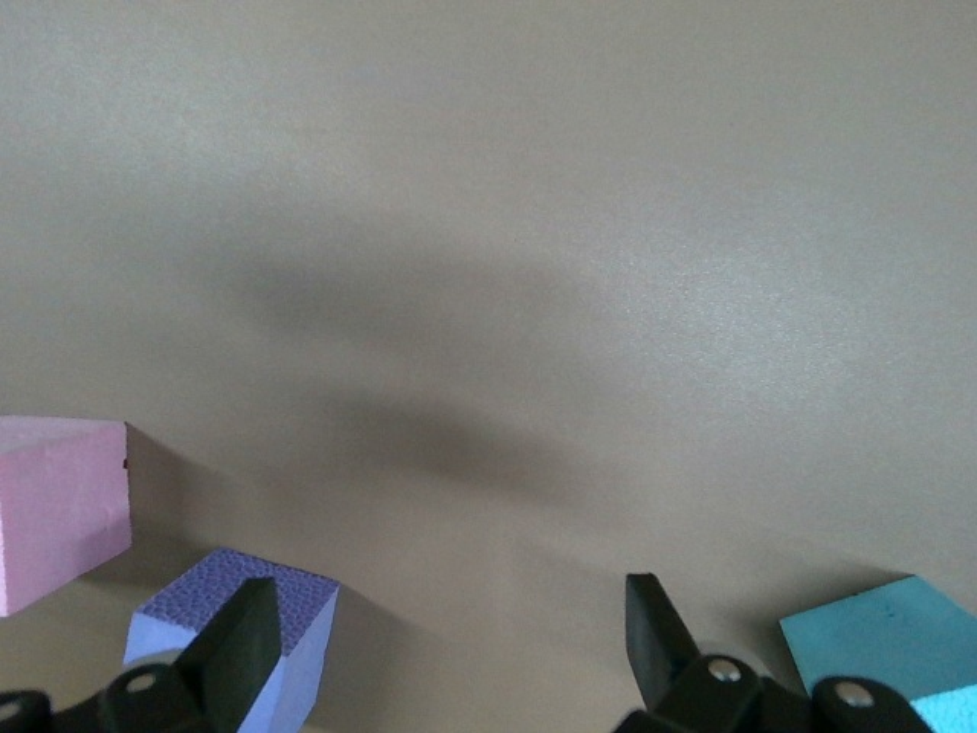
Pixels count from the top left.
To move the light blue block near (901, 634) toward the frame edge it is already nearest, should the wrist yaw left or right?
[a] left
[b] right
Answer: [a] left
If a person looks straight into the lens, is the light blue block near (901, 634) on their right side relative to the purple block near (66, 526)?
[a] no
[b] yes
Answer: [a] no
